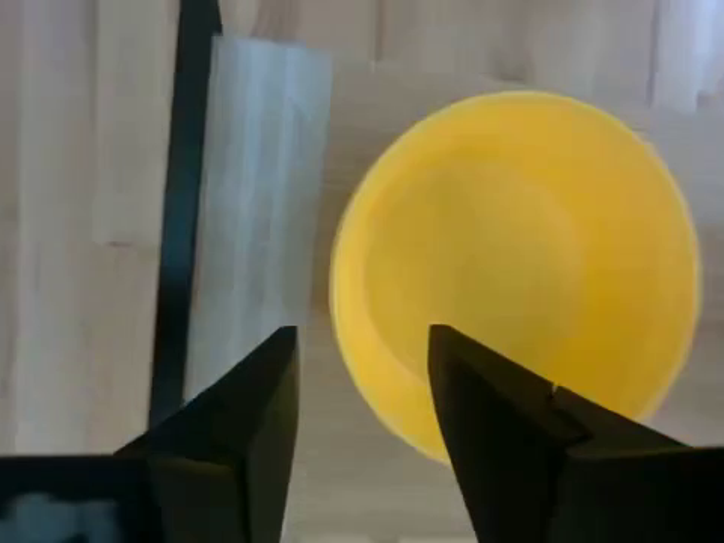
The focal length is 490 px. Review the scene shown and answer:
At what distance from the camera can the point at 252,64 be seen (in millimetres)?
186

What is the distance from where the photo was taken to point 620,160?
0.171 metres

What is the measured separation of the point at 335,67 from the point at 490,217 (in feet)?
0.286

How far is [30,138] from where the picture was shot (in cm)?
30.0

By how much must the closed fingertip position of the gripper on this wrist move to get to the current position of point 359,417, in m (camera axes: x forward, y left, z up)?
(0.094, 0.004, -0.042)

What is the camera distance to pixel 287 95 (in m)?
0.190

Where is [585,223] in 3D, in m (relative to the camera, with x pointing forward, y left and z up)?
(0.198, -0.088, 0.019)

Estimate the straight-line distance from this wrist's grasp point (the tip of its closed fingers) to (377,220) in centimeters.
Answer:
9.3

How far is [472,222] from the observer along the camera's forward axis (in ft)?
0.673

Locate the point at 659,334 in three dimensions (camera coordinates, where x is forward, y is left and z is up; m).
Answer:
(0.176, -0.103, -0.022)

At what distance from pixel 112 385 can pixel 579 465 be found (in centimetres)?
33.0

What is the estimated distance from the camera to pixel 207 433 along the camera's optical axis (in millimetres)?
60

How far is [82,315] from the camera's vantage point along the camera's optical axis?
31.3 cm

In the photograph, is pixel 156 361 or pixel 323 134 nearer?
pixel 156 361

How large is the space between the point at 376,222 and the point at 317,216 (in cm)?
2.4

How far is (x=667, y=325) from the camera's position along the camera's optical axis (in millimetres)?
174

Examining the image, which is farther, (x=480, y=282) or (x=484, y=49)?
(x=484, y=49)

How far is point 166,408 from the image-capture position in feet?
0.529

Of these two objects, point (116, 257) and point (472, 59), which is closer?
point (116, 257)

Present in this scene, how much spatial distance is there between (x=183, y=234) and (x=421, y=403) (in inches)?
4.18

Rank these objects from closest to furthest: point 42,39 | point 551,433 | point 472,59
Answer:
1. point 551,433
2. point 42,39
3. point 472,59

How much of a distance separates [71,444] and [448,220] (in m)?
0.292

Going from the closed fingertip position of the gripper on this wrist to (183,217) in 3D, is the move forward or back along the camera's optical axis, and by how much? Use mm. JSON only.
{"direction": "forward", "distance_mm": 47}

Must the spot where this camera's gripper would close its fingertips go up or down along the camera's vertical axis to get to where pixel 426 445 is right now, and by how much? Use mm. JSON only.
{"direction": "down", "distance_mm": 39}

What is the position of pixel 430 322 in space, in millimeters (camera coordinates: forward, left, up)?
(206, -28, -21)

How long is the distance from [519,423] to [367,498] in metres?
0.158

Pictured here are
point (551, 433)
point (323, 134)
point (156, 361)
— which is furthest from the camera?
point (323, 134)
